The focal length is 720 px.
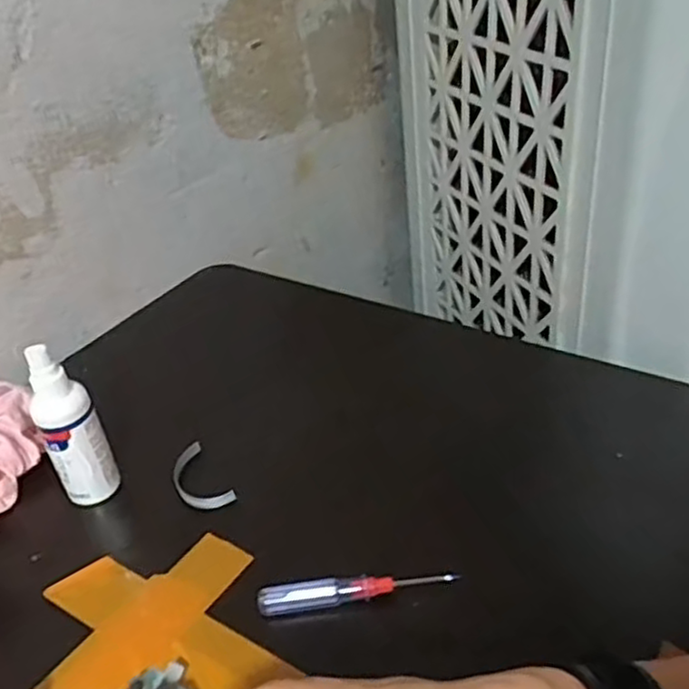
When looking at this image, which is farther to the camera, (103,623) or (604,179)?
(604,179)

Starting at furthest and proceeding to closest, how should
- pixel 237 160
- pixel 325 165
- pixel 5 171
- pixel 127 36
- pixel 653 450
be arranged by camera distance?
pixel 325 165 → pixel 237 160 → pixel 127 36 → pixel 5 171 → pixel 653 450

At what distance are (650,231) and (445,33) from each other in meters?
0.332

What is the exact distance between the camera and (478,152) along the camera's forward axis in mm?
818

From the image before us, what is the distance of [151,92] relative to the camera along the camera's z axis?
0.704 metres

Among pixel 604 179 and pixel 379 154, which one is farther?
pixel 379 154

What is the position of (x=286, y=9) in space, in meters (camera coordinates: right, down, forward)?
(-0.068, -0.391, 0.835)

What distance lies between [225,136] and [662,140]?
1.515 ft

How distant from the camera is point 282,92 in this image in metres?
0.865

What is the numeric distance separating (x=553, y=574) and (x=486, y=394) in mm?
159

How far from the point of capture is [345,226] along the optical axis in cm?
107.2

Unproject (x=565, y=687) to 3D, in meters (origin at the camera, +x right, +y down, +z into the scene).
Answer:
(0.094, 0.147, 0.306)

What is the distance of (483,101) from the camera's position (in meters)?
0.775

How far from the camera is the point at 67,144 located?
2.104 feet

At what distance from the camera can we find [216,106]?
78.2cm

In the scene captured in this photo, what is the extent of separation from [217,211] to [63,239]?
214mm

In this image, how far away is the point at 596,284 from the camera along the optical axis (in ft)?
2.407

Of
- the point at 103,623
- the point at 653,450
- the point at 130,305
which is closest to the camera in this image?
the point at 103,623

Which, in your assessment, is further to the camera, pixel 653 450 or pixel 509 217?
pixel 509 217

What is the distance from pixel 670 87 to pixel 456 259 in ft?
1.425

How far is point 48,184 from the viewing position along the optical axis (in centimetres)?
63.7

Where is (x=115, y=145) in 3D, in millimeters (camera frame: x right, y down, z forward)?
(-219, -190, 684)

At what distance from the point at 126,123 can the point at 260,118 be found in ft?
0.667
